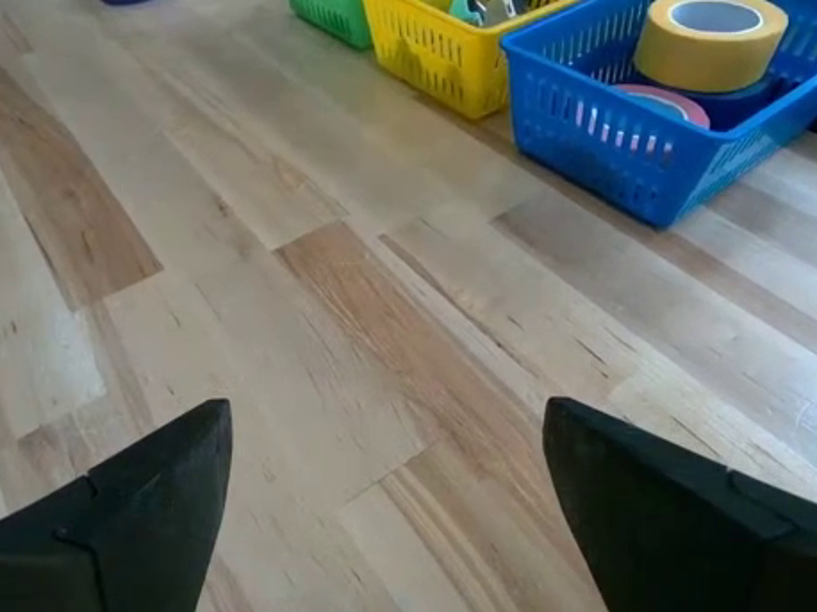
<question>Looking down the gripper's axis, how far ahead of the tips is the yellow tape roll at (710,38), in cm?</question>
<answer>Something like 19.7 cm.</answer>
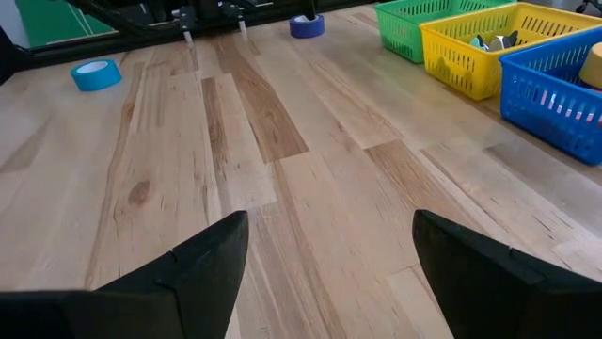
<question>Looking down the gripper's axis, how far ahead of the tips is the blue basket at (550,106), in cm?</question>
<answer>Something like 14.6 cm.</answer>
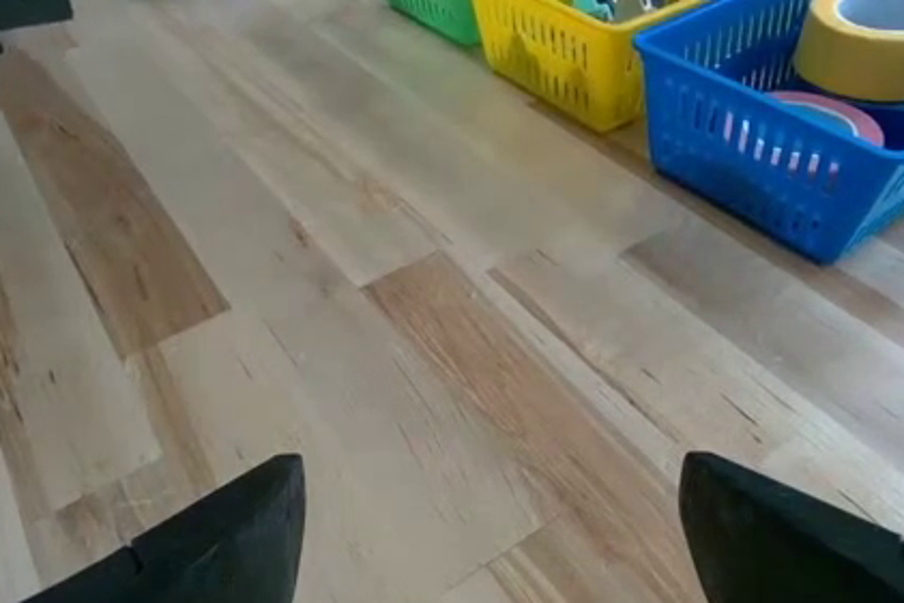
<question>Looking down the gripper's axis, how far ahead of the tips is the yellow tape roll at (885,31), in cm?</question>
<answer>Something like 20.0 cm.</answer>
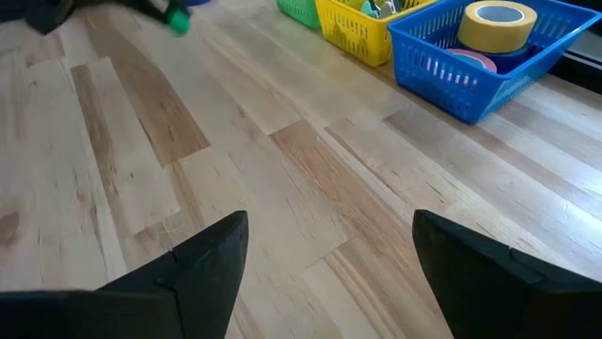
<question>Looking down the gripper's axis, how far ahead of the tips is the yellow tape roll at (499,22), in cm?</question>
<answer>Something like 20.0 cm.</answer>
